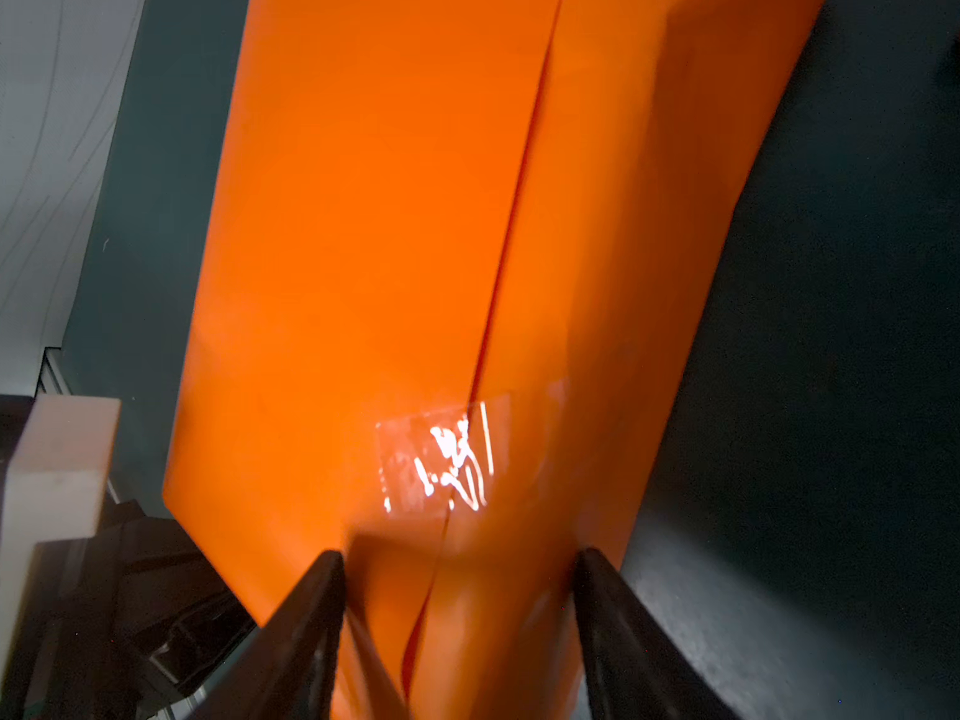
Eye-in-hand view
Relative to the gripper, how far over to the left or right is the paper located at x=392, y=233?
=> Left by 0.012 metres
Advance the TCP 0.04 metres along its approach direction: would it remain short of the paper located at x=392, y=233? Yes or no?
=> No
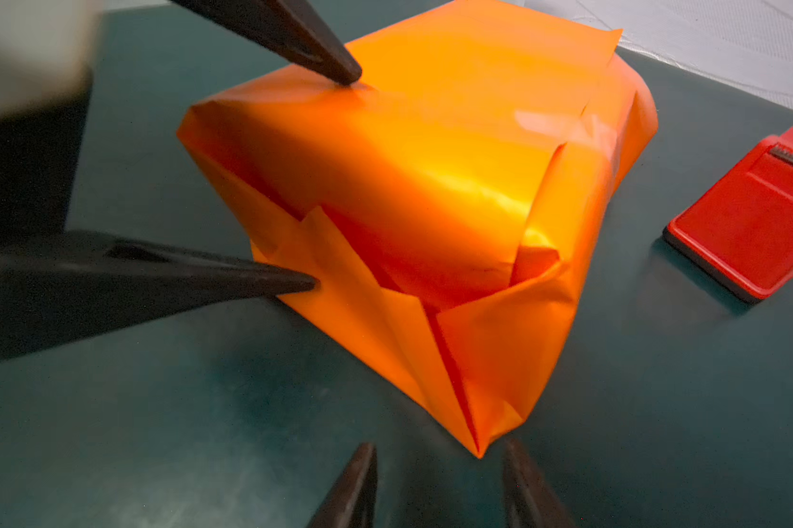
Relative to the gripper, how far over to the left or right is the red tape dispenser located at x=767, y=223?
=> Right by 0.172 metres
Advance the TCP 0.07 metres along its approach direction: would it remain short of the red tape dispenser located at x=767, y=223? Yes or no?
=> Yes
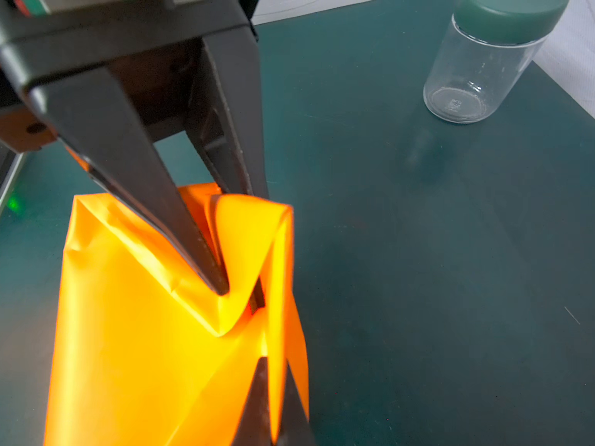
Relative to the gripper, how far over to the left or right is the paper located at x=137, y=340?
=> Left by 0.057 metres
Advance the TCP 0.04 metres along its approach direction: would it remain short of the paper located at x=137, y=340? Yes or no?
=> No
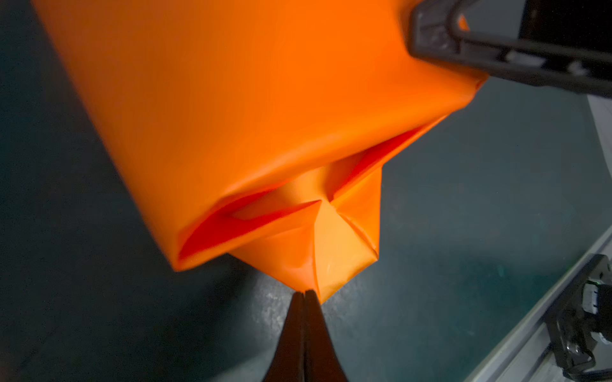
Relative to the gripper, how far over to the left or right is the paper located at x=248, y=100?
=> Left by 0.013 metres
